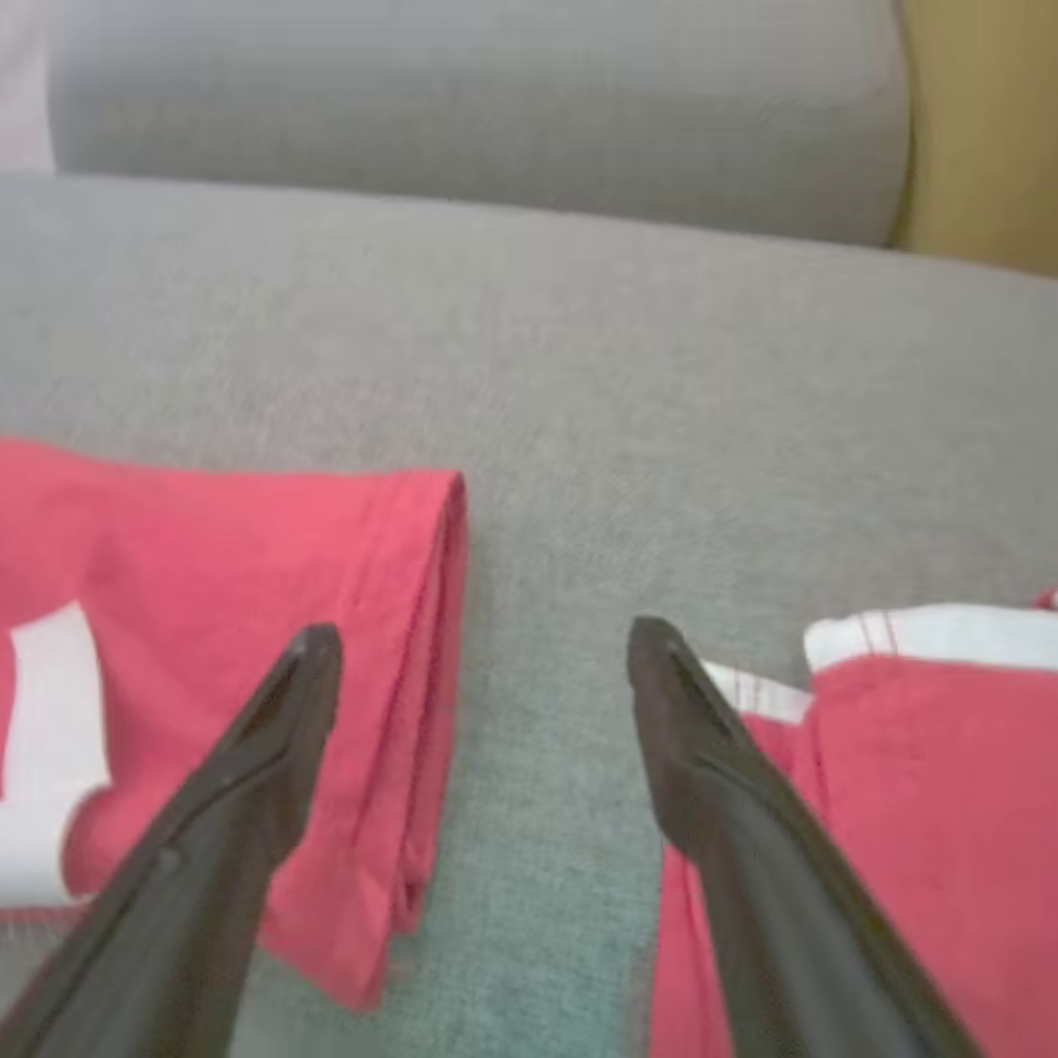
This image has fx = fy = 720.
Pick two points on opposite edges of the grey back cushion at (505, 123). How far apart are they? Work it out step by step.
Real span ≈ 53.4 cm
Opposite edges: (52, 123), (907, 123)
Span in the image = 907 − 52 = 855 px
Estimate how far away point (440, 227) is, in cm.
28.2
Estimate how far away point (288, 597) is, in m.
0.154
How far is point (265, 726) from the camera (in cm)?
8.7
